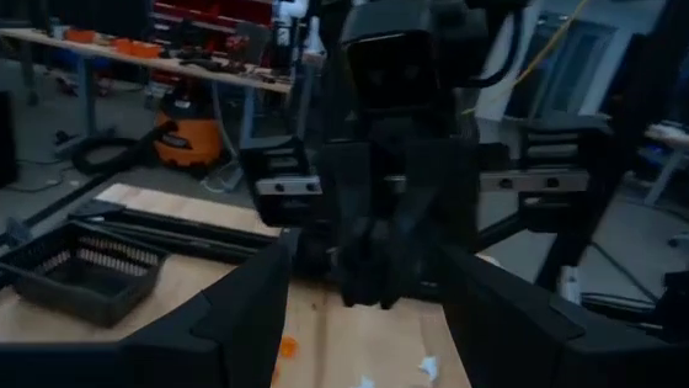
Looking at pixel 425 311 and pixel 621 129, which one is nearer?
pixel 621 129

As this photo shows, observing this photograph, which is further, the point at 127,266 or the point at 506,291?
the point at 127,266

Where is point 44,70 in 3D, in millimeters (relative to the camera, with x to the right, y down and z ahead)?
(-2810, -1154, 3626)

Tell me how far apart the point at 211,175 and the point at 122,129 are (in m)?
0.971

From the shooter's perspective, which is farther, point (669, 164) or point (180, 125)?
point (669, 164)

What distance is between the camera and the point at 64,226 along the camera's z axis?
526mm

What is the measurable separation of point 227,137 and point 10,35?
1526 millimetres

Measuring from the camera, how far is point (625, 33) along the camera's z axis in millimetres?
4487

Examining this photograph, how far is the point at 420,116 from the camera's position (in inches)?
8.47

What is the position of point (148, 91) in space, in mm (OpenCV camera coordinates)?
(-1920, -998, 3827)

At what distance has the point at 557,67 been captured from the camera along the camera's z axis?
15.319 feet

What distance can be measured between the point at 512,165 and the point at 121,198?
705 mm

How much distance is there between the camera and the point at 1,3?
3.155m

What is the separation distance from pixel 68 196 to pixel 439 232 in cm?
265.1

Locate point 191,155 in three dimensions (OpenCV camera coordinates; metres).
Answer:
(-1.097, -0.273, 2.817)

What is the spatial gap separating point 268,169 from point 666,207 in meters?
5.381

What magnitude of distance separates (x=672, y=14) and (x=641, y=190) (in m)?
4.936

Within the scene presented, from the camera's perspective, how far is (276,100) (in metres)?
2.870

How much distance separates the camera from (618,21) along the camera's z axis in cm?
451.0

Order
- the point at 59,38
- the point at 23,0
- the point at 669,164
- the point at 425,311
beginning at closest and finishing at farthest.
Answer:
the point at 425,311
the point at 59,38
the point at 23,0
the point at 669,164

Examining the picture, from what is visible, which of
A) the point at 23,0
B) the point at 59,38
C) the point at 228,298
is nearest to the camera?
the point at 228,298

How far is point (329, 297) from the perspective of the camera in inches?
23.08

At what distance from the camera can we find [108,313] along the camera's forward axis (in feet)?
1.405
